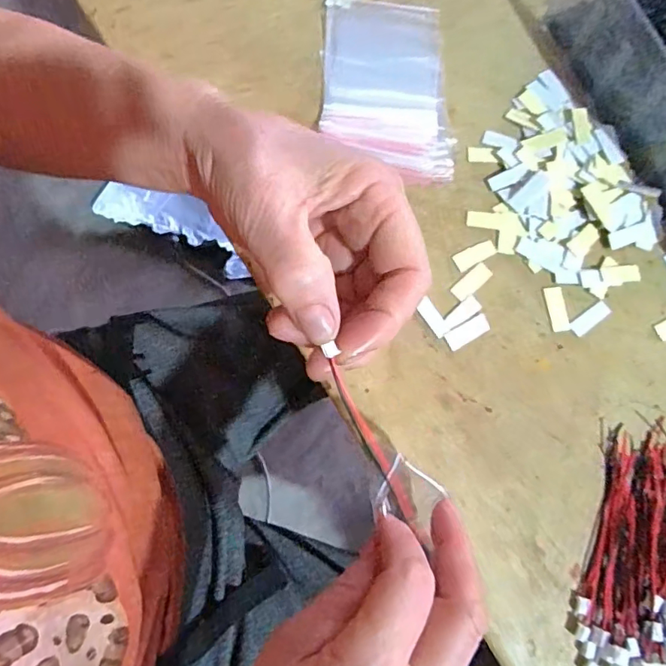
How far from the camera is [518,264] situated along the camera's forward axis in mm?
316

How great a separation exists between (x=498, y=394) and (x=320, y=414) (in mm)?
724

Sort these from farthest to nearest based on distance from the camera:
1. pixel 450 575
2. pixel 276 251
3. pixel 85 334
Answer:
pixel 85 334 > pixel 450 575 > pixel 276 251

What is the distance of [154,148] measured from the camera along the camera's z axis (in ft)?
0.764

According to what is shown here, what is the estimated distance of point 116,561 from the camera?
10.78 inches

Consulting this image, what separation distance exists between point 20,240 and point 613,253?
114.6cm

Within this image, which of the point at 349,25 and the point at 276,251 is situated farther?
the point at 349,25

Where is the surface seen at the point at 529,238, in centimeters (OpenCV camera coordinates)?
(12.4, -5.9, 31.7)

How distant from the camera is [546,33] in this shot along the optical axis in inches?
14.04

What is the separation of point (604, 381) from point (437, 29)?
0.861 feet

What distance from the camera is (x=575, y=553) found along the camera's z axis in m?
0.279

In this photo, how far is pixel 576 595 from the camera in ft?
0.888

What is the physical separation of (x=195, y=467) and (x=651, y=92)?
0.420m

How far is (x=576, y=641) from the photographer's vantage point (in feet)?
0.869

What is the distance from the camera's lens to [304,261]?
0.173 metres

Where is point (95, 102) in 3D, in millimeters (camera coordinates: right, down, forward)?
(-110, -106, 233)

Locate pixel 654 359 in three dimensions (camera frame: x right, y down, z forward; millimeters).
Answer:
(195, 16, 306)

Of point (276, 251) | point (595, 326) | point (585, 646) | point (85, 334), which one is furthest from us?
point (85, 334)

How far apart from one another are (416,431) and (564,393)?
0.303 feet

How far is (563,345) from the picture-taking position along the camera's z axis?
12.00 inches

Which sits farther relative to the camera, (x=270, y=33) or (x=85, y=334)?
(x=85, y=334)

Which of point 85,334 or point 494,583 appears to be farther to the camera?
point 85,334

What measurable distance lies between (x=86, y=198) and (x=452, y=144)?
0.997m
